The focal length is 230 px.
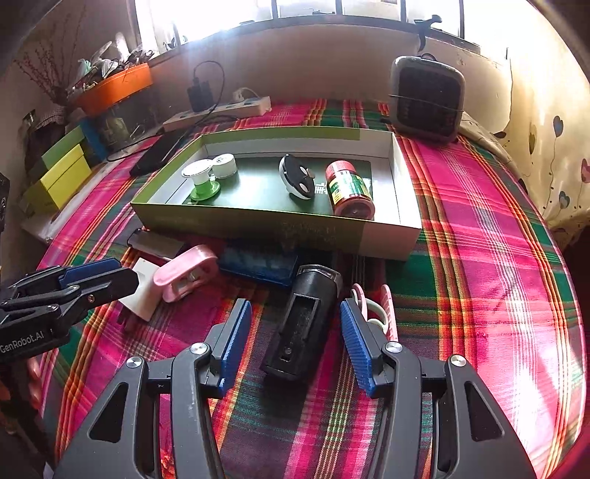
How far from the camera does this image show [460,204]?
186mm

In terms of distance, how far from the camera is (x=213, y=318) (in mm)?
137

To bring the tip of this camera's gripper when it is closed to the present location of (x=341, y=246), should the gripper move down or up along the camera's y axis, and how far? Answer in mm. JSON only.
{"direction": "up", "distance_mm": 37}

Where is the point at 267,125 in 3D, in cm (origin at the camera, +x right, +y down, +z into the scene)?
(-4.5, -20.7, 34.4)

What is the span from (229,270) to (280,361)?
7.3 cm

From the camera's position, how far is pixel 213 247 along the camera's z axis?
0.575ft

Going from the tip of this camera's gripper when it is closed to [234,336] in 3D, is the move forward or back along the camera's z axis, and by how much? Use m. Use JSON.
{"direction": "back", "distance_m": 0.041}

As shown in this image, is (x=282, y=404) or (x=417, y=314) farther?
(x=417, y=314)

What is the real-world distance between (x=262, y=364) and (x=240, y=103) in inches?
18.83

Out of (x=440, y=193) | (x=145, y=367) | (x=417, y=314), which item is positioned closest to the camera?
(x=145, y=367)

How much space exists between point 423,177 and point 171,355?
0.28m

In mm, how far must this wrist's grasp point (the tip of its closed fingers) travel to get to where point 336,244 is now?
53

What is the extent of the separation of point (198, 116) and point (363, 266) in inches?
18.24

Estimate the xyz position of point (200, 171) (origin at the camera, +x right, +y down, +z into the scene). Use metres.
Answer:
(-0.087, -0.071, 0.192)

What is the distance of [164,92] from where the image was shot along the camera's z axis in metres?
0.46

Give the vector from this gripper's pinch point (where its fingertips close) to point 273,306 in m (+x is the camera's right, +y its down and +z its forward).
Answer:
(-0.014, 0.001, 0.011)

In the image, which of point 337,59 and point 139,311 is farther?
point 337,59

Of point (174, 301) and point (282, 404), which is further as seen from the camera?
point (174, 301)

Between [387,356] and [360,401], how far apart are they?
0.05m

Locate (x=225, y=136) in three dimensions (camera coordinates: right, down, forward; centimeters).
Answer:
(-8.7, -14.2, 25.9)

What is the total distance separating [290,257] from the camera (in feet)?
0.49

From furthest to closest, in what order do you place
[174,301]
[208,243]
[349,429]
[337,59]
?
[337,59] → [208,243] → [174,301] → [349,429]

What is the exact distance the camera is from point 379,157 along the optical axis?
9.33 inches

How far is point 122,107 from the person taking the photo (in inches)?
15.09

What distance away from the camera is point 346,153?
0.801 feet

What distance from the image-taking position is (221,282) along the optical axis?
0.15 metres

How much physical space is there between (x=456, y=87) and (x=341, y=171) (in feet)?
0.84
